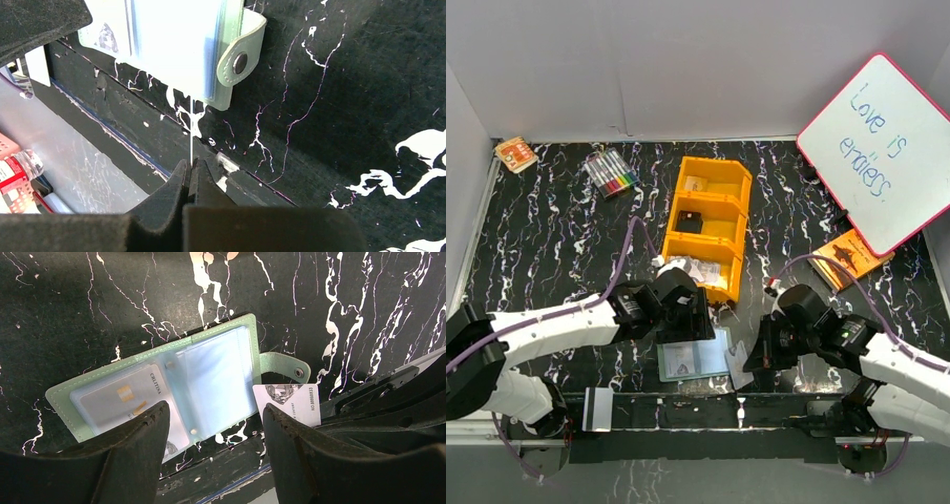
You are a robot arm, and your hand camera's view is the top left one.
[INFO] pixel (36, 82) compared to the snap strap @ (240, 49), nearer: snap strap @ (240, 49)
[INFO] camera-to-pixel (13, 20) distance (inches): 4.2
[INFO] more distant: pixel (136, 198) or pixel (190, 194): pixel (136, 198)
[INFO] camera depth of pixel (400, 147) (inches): 5.2
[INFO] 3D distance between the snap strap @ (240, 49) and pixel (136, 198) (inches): 10.9
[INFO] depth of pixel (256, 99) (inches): 6.7
